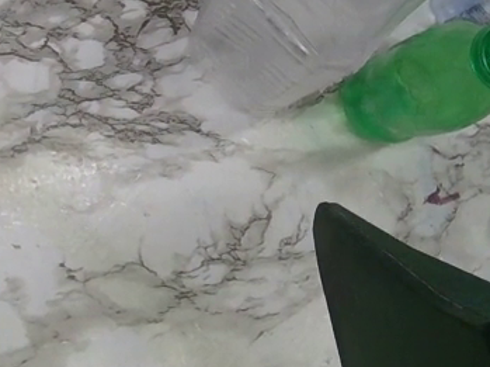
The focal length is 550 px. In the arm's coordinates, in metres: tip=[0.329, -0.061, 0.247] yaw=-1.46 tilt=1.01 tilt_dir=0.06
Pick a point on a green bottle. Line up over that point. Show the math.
Green bottle: at (448, 75)
Spot straight below the gripper: (136, 216)
Offset right in the picture ≈ 0.150 m
Offset up in the picture ≈ 0.068 m
Picture right, in the arm's axes = (cos(yaw), sin(yaw)) = (cos(-1.46), sin(-1.46)) = (0.111, -0.994)
Picture up, in the arm's axes = (-sin(yaw), cos(yaw)) = (0.994, 0.111)
Move = offset right * picture right + offset up * picture up = 0.150 * (0.111, -0.994) + 0.068 * (0.994, 0.111) = (0.084, -0.142) m
New position = tip + move = (0.329, -0.061) + (0.084, -0.142) = (0.413, -0.203) m
Distance to move = sqrt(0.084^2 + (-0.142)^2) = 0.165 m
Lined up before moving (within 0.02 m)? 0.165 >= 0.02, so no
